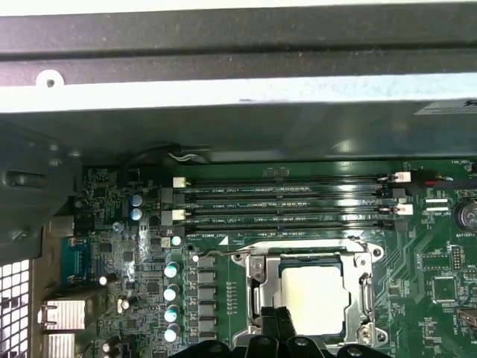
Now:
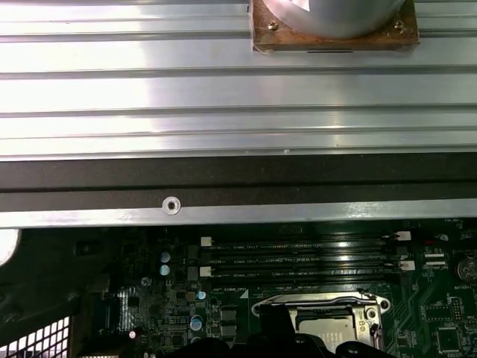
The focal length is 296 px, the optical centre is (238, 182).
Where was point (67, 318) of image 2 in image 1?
[26, 261]
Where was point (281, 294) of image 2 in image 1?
[263, 240]
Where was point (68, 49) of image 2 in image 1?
out of view
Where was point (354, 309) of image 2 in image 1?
[343, 257]
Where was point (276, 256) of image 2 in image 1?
[259, 200]
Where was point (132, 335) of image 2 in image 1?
[102, 282]
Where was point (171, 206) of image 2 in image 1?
[51, 85]
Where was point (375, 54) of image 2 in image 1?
out of view
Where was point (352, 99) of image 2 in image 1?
hidden
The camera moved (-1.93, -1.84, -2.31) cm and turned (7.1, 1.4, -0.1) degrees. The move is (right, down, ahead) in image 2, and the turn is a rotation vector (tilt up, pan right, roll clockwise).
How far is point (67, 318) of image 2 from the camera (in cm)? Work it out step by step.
Same point in image 1: (26, 261)
Lens distortion: small
Corrected for the turn = (26, 261) rotated by (-7.1, -1.4, 0.1) degrees = (5, 303)
Shift in x = 5 - 67 = -62 px
Pixels from centre = 5 - 238 = -233 px
Depth = (focal length * move right - pixels from centre * move ahead) / shift = (296 * (-1.93) - (-233) * (-2.31)) / (-62) = (-571.28 - 538.23) / (-62) = -1109.51 / (-62) = 17.9 cm
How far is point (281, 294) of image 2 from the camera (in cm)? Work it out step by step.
Same point in image 1: (263, 240)
Lens distortion: small
Corrected for the turn = (263, 240) rotated by (-7.1, -1.4, 0.1) degrees = (256, 279)
Shift in x = 256 - 281 = -25 px
Pixels from centre = 256 - 238 = 18 px
Depth = (focal length * move right - pixels from centre * move ahead) / shift = (296 * (-1.93) - 18 * (-2.31)) / (-25) = (-571.28 - (-41.58)) / (-25) = -529.7 / (-25) = 21.2 cm
